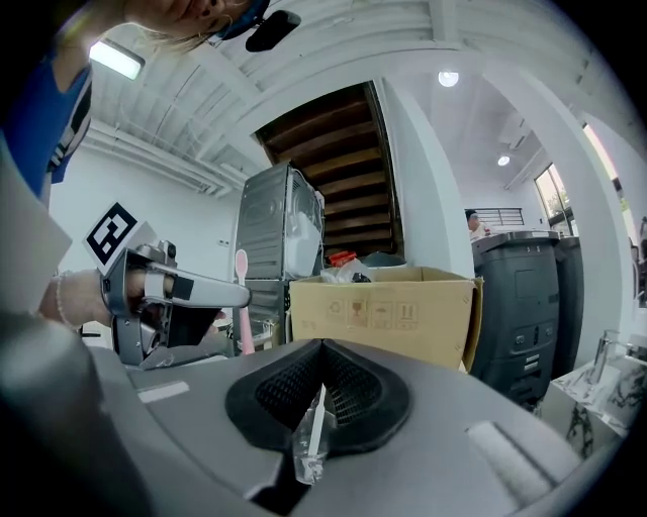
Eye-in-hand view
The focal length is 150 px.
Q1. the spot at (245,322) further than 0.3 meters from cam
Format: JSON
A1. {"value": false}

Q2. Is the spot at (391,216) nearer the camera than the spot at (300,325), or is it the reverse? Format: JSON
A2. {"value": "spot at (300,325)"}

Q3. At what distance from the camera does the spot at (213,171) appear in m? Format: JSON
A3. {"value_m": 1.700}

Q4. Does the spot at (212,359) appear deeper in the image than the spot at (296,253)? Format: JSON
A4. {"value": false}

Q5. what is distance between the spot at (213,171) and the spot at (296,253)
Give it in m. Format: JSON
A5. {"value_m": 2.015}

